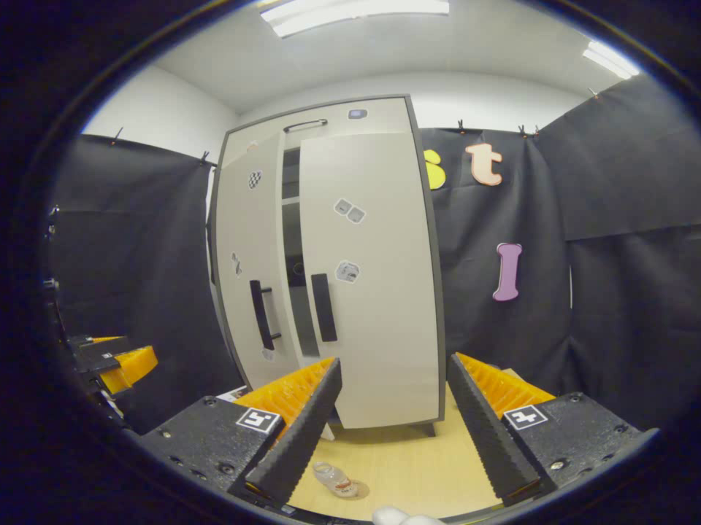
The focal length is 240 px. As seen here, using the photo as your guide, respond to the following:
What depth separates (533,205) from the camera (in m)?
0.85

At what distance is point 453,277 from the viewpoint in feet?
3.30

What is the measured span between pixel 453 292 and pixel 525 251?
0.43 metres

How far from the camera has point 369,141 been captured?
1.456ft

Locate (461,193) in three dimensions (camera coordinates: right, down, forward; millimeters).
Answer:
(518, -381, 983)

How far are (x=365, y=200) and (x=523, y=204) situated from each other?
3.067 feet

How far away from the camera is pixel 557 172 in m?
0.72

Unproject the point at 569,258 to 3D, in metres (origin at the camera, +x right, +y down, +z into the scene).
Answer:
(1.062, -0.032, 0.776)

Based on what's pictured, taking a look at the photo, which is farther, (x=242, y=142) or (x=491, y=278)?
(x=491, y=278)

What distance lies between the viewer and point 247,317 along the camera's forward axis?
47.1cm

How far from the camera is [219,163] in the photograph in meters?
0.50

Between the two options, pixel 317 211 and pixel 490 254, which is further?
pixel 490 254

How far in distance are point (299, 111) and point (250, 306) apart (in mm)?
564

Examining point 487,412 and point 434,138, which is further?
point 434,138

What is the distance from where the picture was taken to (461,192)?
986 mm

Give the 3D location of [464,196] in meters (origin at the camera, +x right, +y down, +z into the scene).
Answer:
(0.526, -0.363, 0.977)

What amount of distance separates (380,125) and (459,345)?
1.09 m

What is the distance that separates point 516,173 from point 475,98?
25.95 inches

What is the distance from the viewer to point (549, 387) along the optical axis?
0.79 metres

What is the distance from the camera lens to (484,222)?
96.1 centimetres

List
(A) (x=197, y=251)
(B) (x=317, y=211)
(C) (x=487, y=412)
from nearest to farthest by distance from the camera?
(C) (x=487, y=412) → (B) (x=317, y=211) → (A) (x=197, y=251)

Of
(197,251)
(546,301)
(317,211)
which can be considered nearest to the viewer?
(317,211)

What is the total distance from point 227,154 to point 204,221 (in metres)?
0.71
